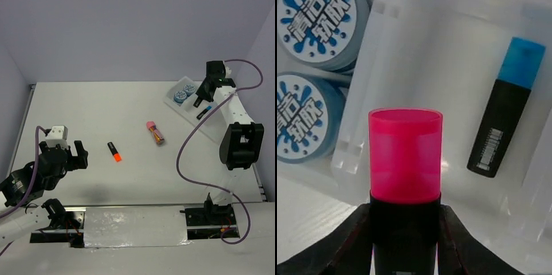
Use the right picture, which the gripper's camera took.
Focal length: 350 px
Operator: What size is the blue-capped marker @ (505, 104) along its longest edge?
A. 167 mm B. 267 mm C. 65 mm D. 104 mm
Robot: D. 104 mm
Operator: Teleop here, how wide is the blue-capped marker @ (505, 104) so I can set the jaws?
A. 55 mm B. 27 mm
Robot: B. 27 mm
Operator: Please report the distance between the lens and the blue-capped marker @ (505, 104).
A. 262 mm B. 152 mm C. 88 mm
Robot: A. 262 mm
